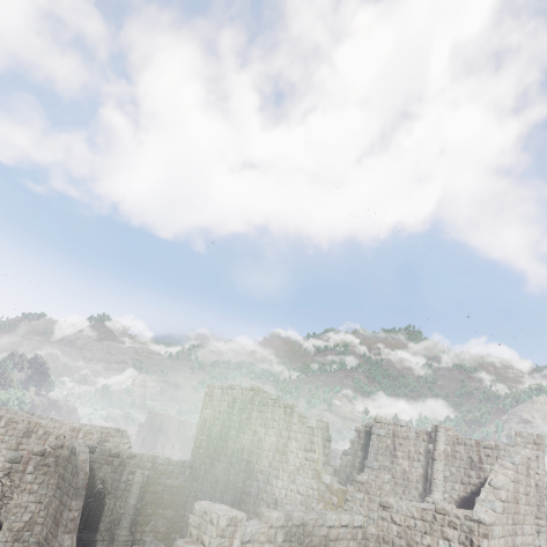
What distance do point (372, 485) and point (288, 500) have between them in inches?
224

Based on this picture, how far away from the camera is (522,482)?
739 inches

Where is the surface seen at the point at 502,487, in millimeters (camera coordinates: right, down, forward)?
(10497, 10099, 16429)

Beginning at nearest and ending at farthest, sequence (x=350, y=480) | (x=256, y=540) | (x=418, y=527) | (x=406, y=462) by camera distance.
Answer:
(x=256, y=540)
(x=418, y=527)
(x=406, y=462)
(x=350, y=480)

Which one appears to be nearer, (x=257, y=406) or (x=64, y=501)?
(x=64, y=501)

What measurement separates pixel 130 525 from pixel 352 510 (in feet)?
46.5

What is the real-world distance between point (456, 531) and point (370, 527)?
3.75 metres

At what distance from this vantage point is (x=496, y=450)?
22.8 meters

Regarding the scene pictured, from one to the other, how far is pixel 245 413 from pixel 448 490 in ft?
46.7

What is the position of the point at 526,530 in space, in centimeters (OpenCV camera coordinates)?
(1314, 1364, 1838)

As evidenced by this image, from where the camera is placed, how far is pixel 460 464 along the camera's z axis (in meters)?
23.7

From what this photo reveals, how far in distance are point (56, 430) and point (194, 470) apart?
10085mm

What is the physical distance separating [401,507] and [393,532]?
3.91 feet

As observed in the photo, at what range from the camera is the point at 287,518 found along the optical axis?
13239mm

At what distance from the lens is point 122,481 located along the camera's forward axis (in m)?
22.0

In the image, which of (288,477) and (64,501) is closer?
(64,501)

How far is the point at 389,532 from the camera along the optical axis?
638 inches

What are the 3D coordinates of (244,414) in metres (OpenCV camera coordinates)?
(-2.09, 10.38, 25.06)

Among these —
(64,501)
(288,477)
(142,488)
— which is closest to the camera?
(64,501)

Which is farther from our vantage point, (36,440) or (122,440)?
(122,440)

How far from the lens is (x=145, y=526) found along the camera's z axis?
22.4 metres

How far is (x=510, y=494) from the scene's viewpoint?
55.8ft

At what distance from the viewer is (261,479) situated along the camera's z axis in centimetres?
2207
